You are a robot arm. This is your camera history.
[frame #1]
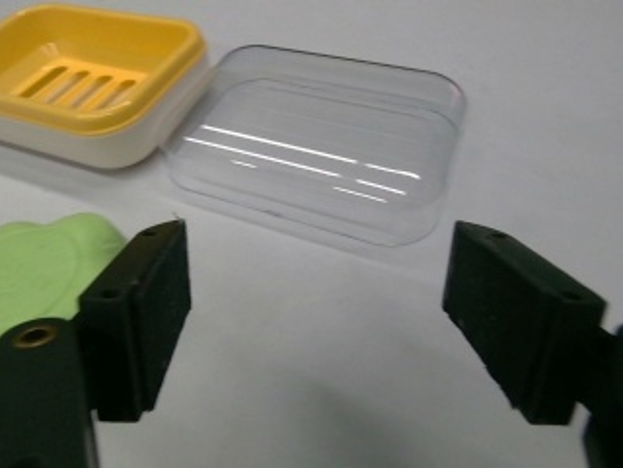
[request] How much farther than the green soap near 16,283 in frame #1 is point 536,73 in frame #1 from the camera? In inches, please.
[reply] Roughly 4.9 inches.
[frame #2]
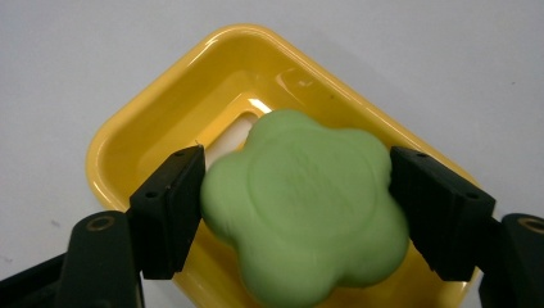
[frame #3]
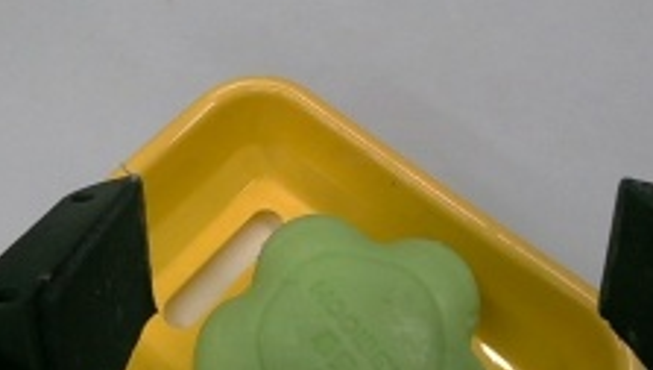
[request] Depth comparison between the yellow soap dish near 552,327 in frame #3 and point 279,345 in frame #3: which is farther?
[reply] The yellow soap dish near 552,327 in frame #3.
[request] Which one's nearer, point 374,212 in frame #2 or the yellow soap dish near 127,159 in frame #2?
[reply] Point 374,212 in frame #2.
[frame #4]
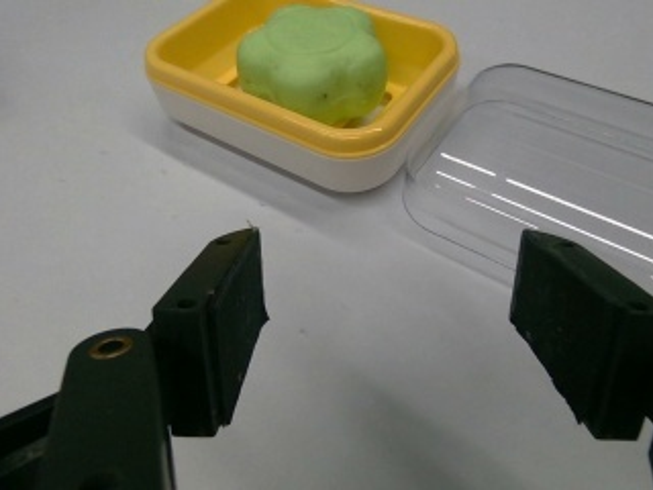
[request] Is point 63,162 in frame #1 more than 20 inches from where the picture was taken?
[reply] No.
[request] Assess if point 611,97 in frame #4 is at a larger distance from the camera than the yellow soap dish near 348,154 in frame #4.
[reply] Yes.
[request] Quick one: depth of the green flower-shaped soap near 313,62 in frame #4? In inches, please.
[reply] Roughly 6.9 inches.
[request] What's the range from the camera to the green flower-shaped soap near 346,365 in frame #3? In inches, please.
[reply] Roughly 5.0 inches.
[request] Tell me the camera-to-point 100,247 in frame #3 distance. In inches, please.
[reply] Roughly 3.3 inches.
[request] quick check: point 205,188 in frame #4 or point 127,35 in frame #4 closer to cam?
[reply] Point 205,188 in frame #4.
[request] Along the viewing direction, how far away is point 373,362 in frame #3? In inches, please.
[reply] Roughly 5.0 inches.
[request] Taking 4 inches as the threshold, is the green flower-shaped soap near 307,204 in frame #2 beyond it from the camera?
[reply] No.
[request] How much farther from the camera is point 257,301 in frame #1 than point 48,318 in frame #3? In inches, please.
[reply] 3.5 inches.
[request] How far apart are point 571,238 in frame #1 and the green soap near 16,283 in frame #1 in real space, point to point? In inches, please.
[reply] Roughly 7.9 inches.
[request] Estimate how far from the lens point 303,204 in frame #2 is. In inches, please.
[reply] Roughly 3.3 inches.
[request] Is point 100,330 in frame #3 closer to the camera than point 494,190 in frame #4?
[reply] Yes.
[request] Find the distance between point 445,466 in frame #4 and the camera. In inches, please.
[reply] Roughly 5.0 inches.
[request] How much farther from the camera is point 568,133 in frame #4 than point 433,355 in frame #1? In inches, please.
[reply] 2.2 inches.
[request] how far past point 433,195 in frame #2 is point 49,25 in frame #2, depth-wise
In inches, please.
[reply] Roughly 3.5 inches.
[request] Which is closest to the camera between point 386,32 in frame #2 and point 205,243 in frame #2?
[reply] Point 205,243 in frame #2.
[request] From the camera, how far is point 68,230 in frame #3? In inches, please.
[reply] Roughly 3.3 inches.
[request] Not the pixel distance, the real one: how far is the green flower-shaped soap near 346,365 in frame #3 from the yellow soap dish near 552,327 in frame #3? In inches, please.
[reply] Roughly 2.2 inches.
